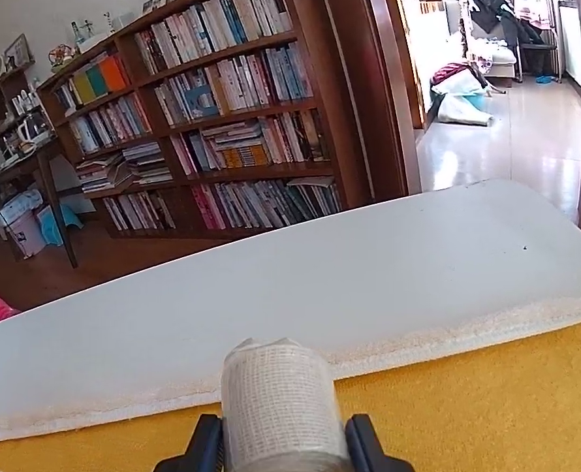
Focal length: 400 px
depth reading for the surface at x=403, y=321:
0.7 ft
dist the surface at x=403, y=321 to the surface at x=82, y=39:
7.4 ft
larger camera distance the surface at x=446, y=443 or the surface at x=251, y=27:
the surface at x=251, y=27
camera depth of the surface at x=529, y=68:
11.4 ft
the surface at x=82, y=39 camera distance:
5.8 ft
nearer of the surface at x=116, y=23 and the surface at x=437, y=60:
the surface at x=116, y=23
direct distance the surface at x=116, y=23–the surface at x=529, y=68:
12.7 ft
the surface at x=437, y=60–the surface at x=251, y=27 distance:
7.6 ft
